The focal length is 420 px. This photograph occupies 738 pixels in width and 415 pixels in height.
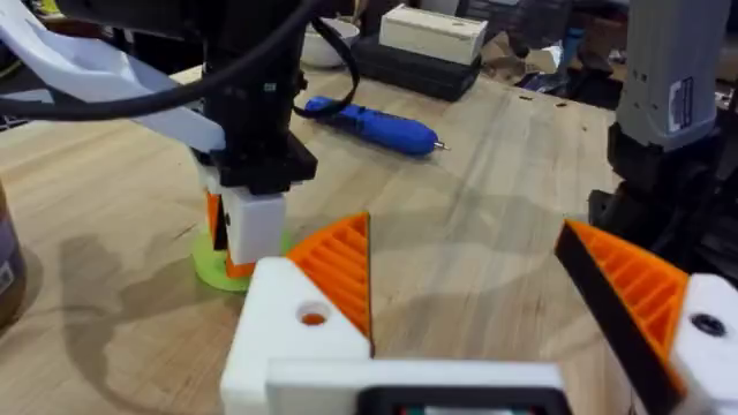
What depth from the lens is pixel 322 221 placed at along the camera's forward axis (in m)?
0.454

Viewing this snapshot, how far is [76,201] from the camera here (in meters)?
0.436

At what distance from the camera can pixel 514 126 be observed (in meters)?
0.736

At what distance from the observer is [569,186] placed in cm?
58.6

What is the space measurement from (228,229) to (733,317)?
0.273 m

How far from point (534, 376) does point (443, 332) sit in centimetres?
25.9

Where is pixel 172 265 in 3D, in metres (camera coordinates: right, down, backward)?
(-0.174, 0.048, -0.378)

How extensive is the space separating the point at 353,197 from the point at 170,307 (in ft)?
0.763

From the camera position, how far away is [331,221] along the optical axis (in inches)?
17.92

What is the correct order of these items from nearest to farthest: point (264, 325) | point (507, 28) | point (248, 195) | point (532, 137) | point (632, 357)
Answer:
point (264, 325) < point (632, 357) < point (248, 195) < point (532, 137) < point (507, 28)

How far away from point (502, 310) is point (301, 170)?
23.1cm

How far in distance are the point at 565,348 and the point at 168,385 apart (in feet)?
1.026

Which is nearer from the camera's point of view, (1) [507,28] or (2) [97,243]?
(2) [97,243]

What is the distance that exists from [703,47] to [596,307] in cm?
28.5

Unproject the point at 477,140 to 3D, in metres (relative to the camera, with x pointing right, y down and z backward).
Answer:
(0.180, -0.115, -0.672)

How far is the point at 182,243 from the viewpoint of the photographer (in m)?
0.401

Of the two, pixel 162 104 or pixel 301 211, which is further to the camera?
pixel 301 211

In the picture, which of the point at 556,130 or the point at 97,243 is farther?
the point at 556,130

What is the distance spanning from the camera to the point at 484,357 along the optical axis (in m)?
0.340

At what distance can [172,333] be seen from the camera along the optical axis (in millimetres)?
322

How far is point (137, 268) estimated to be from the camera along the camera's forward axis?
1.217 feet

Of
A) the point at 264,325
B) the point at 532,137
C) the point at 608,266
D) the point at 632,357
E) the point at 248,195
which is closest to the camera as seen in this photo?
the point at 264,325

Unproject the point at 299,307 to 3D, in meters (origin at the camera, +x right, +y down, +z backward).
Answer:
(-0.021, 0.030, -0.133)
